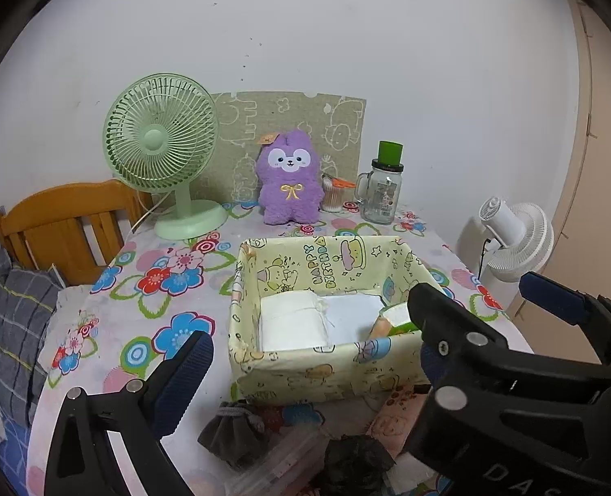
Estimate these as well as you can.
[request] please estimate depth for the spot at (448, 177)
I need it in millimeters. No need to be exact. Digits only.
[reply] 661
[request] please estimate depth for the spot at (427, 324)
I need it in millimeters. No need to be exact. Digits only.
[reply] 78
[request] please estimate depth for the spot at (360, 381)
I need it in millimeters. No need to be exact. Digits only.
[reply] 190
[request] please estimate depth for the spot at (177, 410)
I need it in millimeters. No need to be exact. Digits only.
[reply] 68
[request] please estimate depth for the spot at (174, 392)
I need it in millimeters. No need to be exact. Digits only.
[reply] 69
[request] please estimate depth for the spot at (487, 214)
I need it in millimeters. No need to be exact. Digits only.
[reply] 605
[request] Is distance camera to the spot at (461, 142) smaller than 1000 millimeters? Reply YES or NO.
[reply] YES.
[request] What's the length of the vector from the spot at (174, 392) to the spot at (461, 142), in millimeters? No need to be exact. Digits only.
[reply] 830
